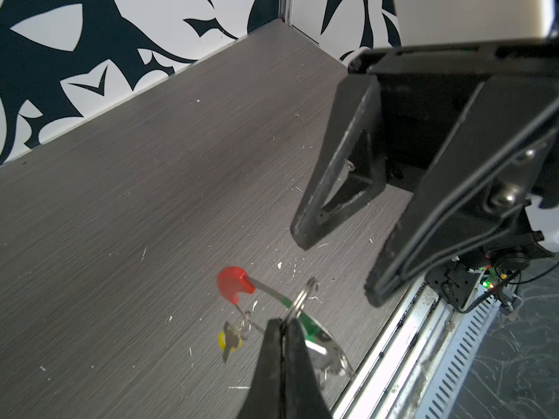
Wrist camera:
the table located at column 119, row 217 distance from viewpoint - 44 cm
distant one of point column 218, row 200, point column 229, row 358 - Point column 218, row 200
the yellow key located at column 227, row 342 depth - 37 cm
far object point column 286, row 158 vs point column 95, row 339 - Point column 286, row 158
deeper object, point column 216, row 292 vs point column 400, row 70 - Point column 216, row 292
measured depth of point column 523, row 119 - 7 cm
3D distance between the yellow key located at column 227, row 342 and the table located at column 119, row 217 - 29 cm
